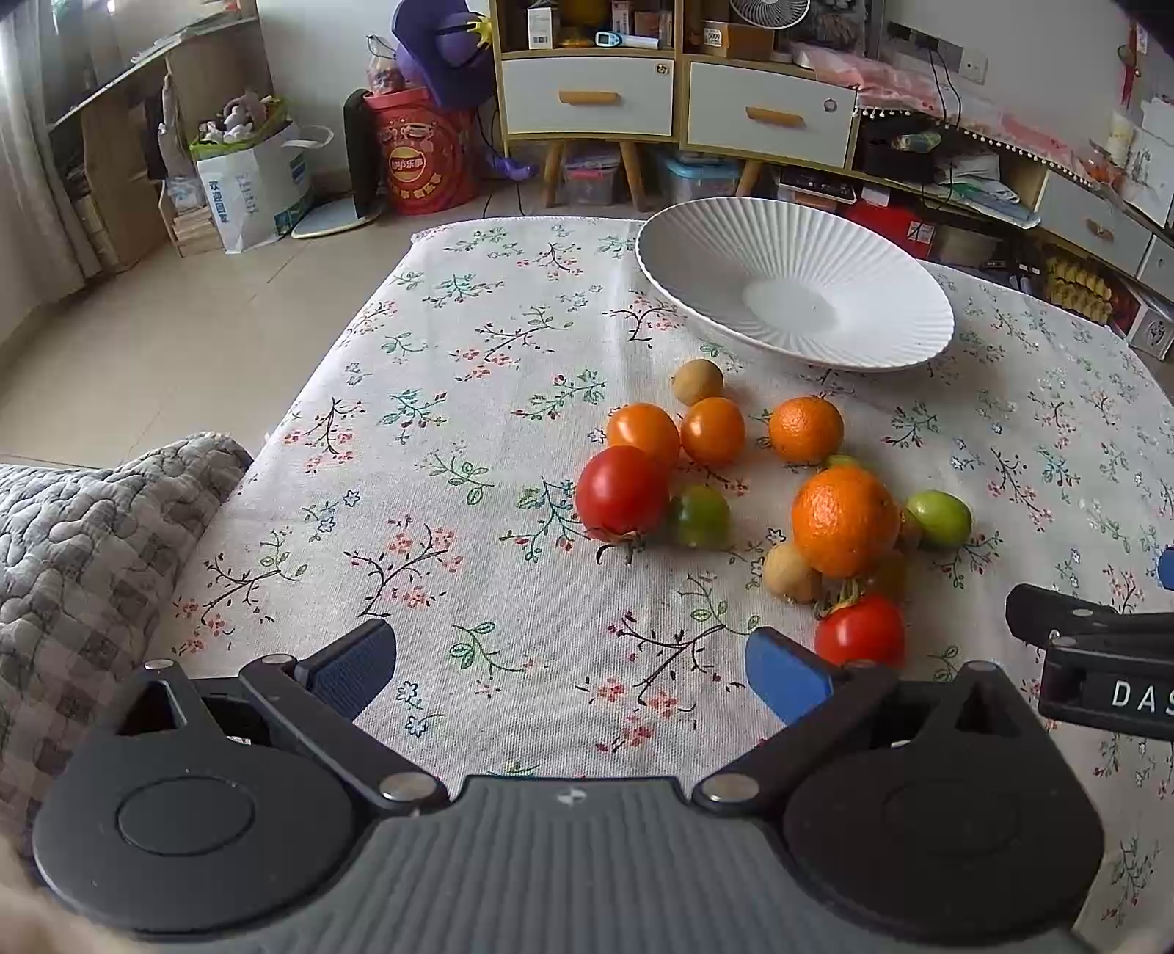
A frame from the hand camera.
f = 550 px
> Would a gripper moving from the small red tomato located at [859, 630] to the big red tomato located at [622, 492] need to go leftward in the frame?
Yes
> Two claims: the small red tomato located at [859, 630] is to the left of the big red tomato located at [622, 492], or the small red tomato located at [859, 630] is to the right of the big red tomato located at [622, 492], from the camera's view. Which direction appears in the true claim: left or right?
Right
> In a per-half count of items, which half's total, right or left, does the white ribbed plate located at [797, 292] not add to?
Left
